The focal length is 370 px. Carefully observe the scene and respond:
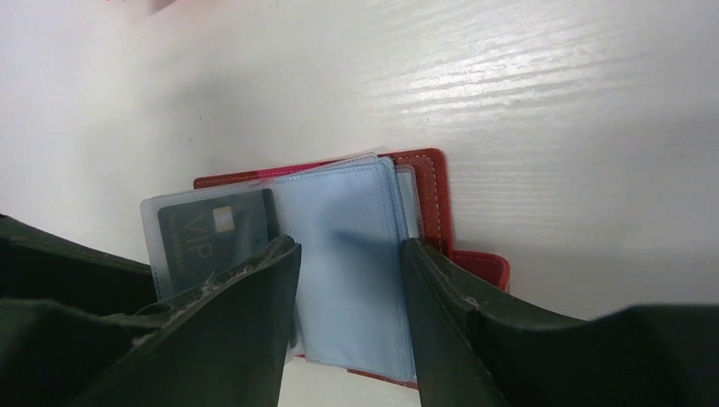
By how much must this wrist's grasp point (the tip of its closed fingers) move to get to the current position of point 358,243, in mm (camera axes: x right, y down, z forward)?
(3, 0, 10)

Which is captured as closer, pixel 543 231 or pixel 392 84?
pixel 543 231

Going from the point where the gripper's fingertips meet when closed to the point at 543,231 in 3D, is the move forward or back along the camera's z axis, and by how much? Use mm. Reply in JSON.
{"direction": "back", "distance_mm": 21}

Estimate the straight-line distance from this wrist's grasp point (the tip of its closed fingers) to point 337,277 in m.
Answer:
0.026

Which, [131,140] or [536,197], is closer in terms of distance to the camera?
[536,197]

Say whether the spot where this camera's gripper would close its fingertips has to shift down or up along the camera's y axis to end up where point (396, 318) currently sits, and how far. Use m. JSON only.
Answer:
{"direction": "down", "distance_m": 0.031}

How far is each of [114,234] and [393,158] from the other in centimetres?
26.7

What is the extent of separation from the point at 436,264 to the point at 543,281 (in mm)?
50

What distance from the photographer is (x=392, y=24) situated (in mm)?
146

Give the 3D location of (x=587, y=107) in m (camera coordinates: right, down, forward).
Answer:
(0.074, -0.030, 0.116)

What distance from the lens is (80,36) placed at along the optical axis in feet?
0.915

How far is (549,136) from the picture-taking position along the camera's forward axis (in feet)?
0.403

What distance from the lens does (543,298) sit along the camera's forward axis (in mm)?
132

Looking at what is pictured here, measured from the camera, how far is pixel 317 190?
16.7 cm

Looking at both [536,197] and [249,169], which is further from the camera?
[249,169]

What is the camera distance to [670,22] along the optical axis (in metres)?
0.103

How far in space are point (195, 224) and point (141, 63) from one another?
158 mm

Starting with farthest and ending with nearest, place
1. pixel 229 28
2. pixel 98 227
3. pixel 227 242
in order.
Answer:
1. pixel 98 227
2. pixel 229 28
3. pixel 227 242

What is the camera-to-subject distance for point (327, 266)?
0.171 metres

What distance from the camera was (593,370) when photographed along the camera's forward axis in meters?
0.039

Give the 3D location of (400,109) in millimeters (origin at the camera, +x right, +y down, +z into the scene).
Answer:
(18, -38, 150)

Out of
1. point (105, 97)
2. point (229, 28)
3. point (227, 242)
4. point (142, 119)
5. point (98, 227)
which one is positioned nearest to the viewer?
point (227, 242)

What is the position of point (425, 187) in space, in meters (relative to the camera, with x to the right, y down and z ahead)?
(0.028, -0.006, 0.147)

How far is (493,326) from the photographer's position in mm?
58

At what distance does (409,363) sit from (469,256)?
2.15 inches

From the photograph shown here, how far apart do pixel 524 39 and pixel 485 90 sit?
2.0cm

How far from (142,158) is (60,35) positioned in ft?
0.468
